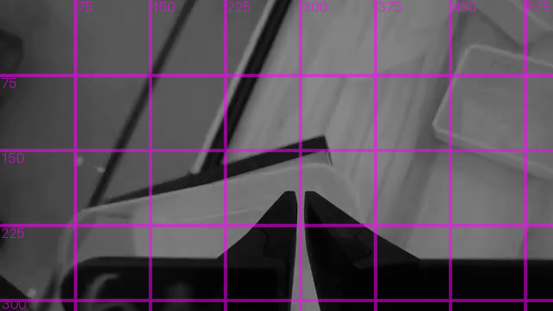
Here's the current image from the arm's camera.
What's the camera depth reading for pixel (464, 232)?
32.4 centimetres
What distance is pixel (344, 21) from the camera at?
42.2 centimetres
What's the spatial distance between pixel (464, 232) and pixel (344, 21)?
33.3 centimetres
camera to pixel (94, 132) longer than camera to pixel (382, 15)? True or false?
true
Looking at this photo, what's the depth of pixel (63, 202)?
158.1 centimetres
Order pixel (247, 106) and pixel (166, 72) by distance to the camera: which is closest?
pixel (247, 106)
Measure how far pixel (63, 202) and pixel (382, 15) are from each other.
186.9 centimetres
